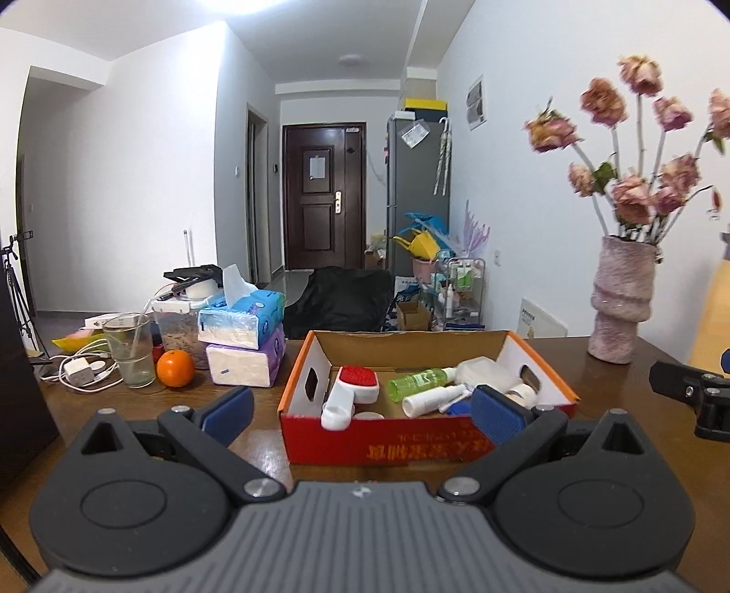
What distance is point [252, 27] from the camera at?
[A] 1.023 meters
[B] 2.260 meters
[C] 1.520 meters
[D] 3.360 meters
B
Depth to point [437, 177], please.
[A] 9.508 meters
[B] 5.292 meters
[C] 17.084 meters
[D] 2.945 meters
D
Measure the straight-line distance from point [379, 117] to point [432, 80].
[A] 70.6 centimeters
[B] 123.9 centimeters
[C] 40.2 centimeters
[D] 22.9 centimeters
B
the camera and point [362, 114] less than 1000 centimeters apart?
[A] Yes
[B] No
A
